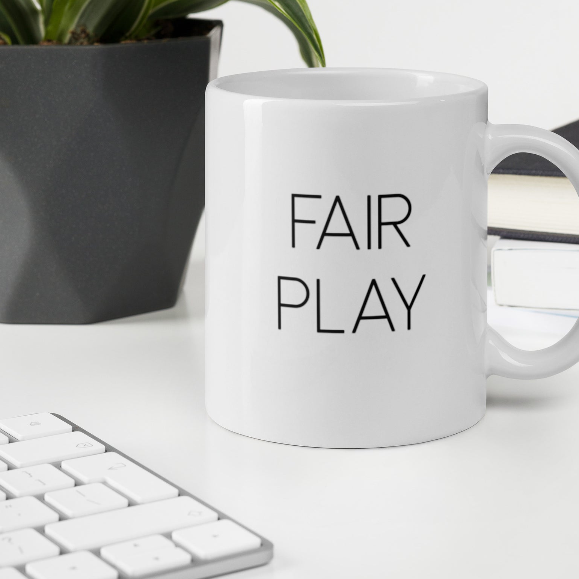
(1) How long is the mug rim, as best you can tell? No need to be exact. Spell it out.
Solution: eighty-six millimetres
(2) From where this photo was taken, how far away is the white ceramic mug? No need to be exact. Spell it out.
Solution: four hundred thirty-three millimetres
